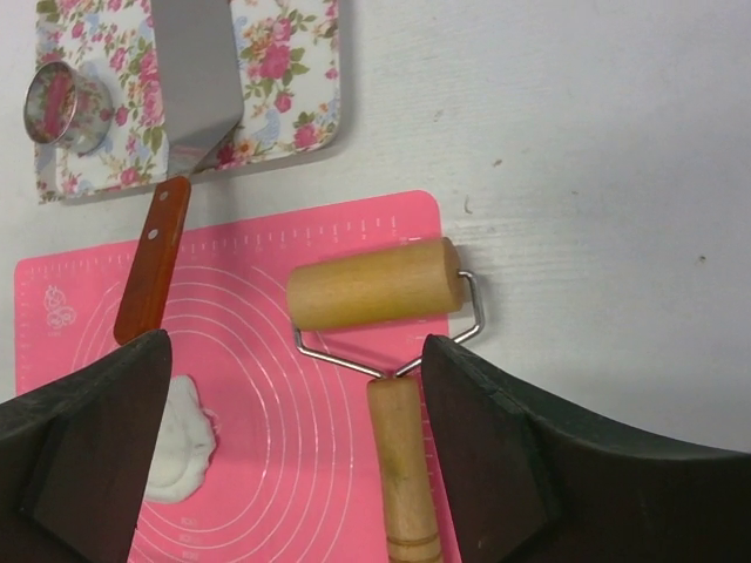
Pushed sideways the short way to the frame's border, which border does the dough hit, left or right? left
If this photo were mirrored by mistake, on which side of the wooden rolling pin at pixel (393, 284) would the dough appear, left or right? right
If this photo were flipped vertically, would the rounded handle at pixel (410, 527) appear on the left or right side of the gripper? right
